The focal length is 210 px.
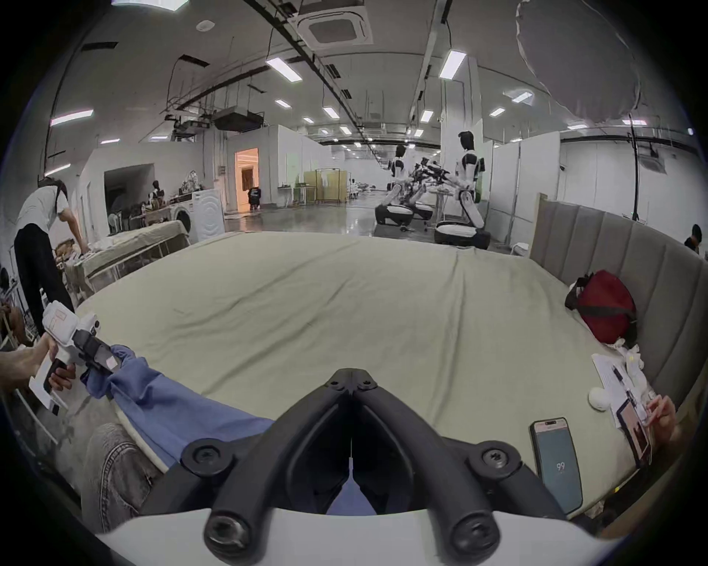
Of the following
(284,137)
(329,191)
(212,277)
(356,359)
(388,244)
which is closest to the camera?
(356,359)

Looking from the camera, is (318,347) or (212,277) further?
(212,277)

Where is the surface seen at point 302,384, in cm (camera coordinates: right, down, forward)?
(-7.5, 14.7, 27.5)

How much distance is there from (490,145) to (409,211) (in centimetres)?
227.0

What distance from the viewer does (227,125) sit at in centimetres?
464.9

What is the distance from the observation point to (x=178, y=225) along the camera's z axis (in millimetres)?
1592

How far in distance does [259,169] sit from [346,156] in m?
3.24

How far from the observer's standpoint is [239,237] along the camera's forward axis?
3.668ft

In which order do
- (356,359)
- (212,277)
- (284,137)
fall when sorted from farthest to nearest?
(284,137), (212,277), (356,359)

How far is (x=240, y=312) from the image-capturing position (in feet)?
1.41

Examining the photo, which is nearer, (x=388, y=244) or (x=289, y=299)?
(x=289, y=299)

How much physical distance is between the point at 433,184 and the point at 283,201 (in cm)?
506.3

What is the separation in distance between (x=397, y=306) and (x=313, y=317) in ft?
0.63

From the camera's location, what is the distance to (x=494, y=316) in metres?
0.43

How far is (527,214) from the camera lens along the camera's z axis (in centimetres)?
214.8

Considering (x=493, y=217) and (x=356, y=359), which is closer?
(x=356, y=359)

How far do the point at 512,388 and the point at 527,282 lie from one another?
1.838 feet

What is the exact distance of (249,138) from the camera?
18.677ft

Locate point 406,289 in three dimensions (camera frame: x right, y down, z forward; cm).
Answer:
(14.2, 1.6, 55.7)

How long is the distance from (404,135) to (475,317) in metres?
8.62

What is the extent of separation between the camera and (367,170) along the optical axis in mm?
7008

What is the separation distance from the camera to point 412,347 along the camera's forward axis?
35.2 cm

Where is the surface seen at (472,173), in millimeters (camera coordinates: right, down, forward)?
(1337, -1243, 1900)
